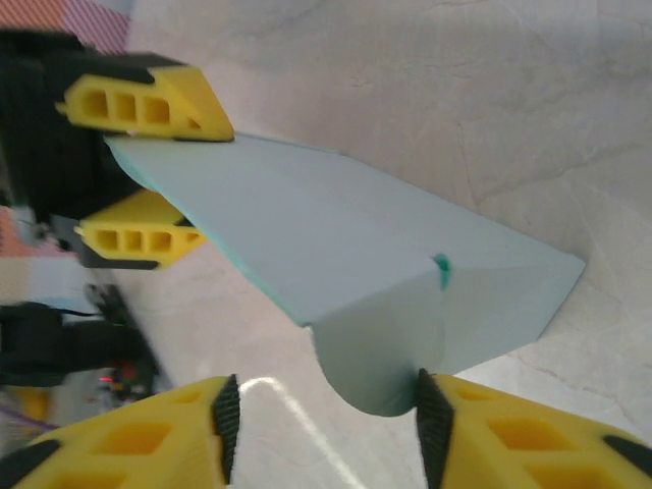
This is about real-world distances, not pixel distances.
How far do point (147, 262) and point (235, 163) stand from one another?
0.255 feet

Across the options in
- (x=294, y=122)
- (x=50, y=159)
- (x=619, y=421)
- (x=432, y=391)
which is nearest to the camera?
(x=432, y=391)

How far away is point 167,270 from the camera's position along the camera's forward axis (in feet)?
1.48

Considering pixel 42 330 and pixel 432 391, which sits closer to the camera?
pixel 432 391

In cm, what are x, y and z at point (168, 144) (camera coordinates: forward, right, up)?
(16.5, -6.3, 4.2)

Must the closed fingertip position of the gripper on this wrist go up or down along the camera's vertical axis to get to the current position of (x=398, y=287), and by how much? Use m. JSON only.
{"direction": "up", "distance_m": 0.026}

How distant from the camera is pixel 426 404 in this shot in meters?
0.09

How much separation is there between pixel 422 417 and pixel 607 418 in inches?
4.38

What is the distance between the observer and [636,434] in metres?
0.14

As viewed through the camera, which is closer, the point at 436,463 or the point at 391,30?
the point at 436,463

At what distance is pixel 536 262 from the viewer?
13.4cm

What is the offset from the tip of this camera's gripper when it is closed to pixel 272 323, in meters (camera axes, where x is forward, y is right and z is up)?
(0.212, -0.039, -0.024)

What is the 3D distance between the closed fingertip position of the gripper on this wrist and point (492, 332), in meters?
0.07

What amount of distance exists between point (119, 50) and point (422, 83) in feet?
2.02

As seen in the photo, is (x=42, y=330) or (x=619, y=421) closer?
(x=619, y=421)

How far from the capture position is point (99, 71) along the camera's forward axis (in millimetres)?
153

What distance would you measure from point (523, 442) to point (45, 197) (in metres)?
0.21

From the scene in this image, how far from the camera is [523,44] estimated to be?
18.0 centimetres

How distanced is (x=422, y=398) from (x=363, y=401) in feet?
0.05

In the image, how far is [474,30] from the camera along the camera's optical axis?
0.20 metres

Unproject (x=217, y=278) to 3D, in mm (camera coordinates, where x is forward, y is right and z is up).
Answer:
(369, -96, -30)

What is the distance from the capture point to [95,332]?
0.48m

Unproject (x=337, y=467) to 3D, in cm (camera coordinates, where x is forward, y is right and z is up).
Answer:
(25.0, 1.0, -13.9)

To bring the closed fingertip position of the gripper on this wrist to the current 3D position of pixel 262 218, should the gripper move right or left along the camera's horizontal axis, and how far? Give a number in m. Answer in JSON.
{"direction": "left", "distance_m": 0.018}

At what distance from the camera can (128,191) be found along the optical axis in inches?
8.43

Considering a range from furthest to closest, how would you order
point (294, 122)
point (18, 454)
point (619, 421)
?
point (294, 122)
point (619, 421)
point (18, 454)

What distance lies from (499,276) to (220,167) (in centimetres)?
9.9
